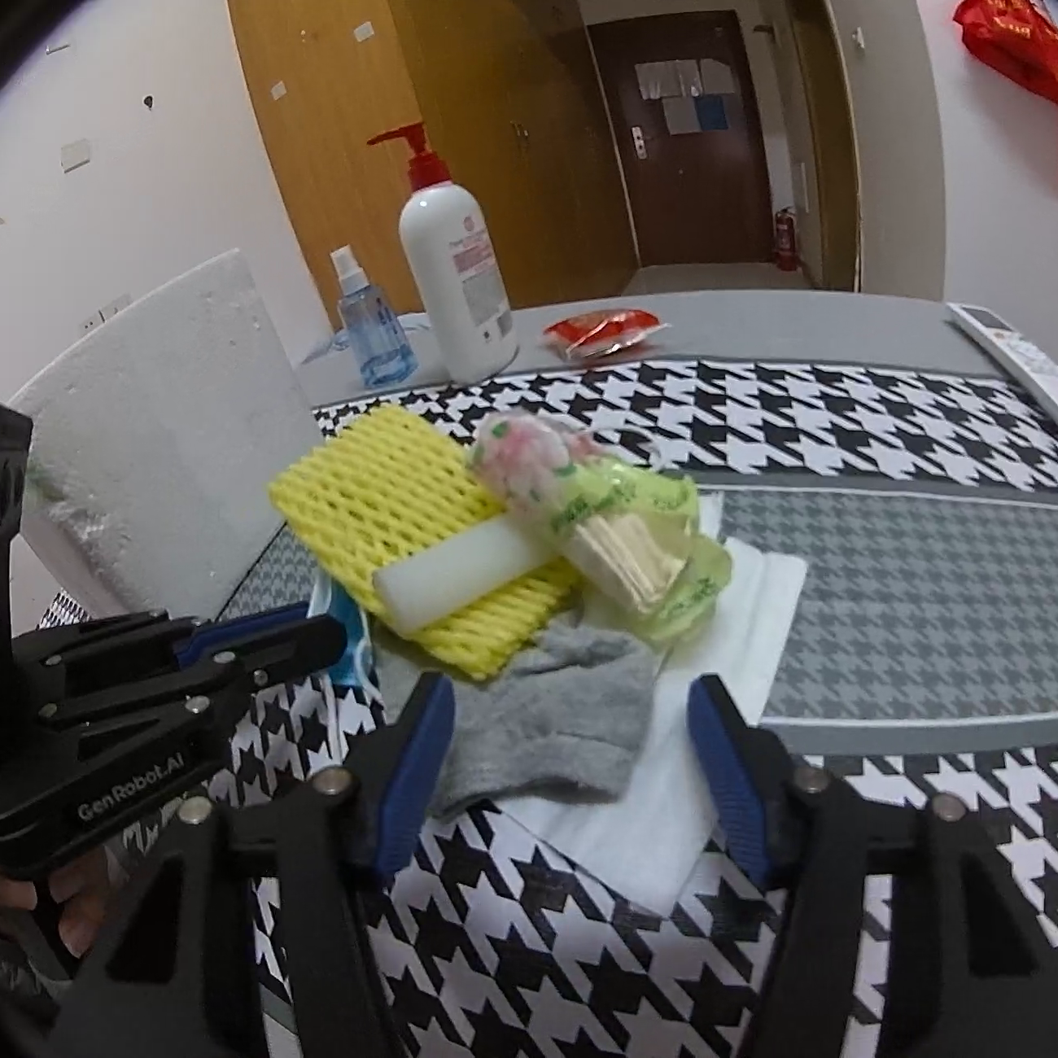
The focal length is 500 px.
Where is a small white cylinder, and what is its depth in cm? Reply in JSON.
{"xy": [421, 589], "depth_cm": 13.6}
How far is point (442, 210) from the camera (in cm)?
25.7
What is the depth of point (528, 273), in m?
1.623
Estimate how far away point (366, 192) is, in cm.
109.2
